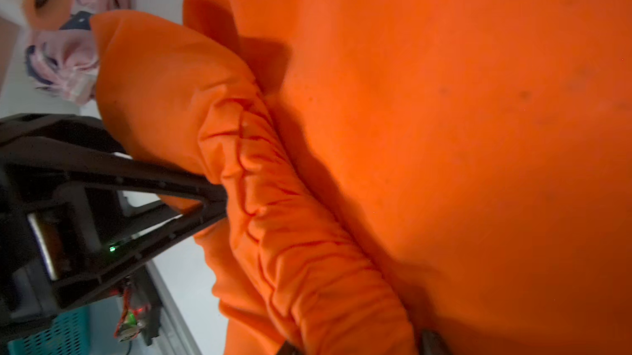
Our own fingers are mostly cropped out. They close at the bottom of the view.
Along the direction of approach, how far does the gathered waistband at (x=303, y=250) lie ahead of the tips, in mm? It's 14 millimetres.
Does the robot need to move its hand up or down, as its camera sees things, to point at the gathered waistband at (x=303, y=250)? I'd say up.
quick check: the gathered waistband at (x=303, y=250) left or right of the tool tip My answer: left.
